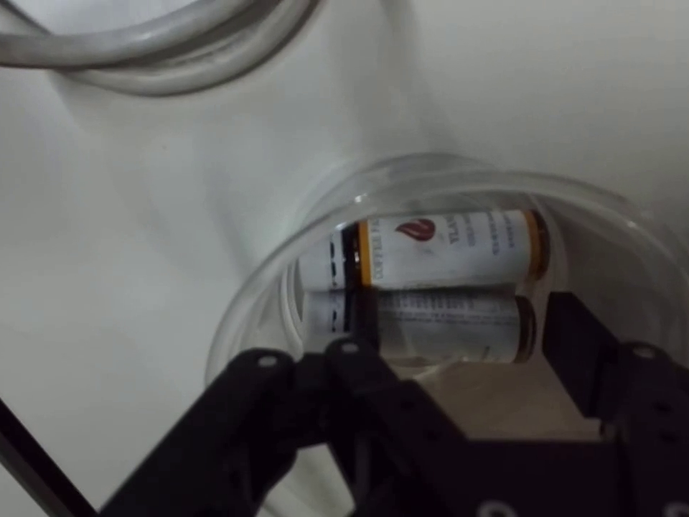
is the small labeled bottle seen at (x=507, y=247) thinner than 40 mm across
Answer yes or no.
yes
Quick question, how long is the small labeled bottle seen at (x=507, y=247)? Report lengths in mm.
78 mm
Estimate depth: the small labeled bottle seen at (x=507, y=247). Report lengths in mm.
161 mm
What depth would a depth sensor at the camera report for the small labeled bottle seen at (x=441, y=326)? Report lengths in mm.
168 mm
